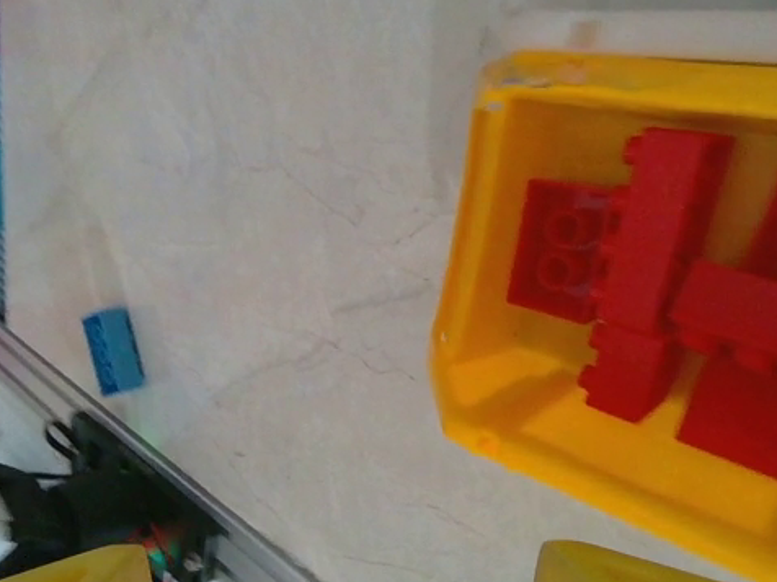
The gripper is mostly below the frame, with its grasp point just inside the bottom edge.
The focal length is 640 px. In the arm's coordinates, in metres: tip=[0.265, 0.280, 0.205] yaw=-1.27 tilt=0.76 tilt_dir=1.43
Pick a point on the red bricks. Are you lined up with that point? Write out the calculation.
Red bricks: at (681, 284)
Going straight down, the gripper lands at: (647, 379)
Offset right in the image ~ 0.006 m
Offset up in the image ~ 0.030 m
Image right, in the arm's axes = (cos(yaw), sin(yaw)) = (cos(-1.27), sin(-1.27)) = (0.296, -0.955)
Image up, in the arm's axes = (-sin(yaw), cos(yaw)) = (0.955, 0.296)
Move = offset right * image right + offset up * image up = 0.006 * (0.296, -0.955) + 0.030 * (0.955, 0.296) = (0.030, 0.003) m
Goal = tip + move = (0.265, 0.280) + (0.030, 0.003) = (0.295, 0.283) m
Distance to move = sqrt(0.030**2 + 0.003**2) = 0.030 m
Lined up (within 0.02 m)? 0.030 >= 0.02, so no
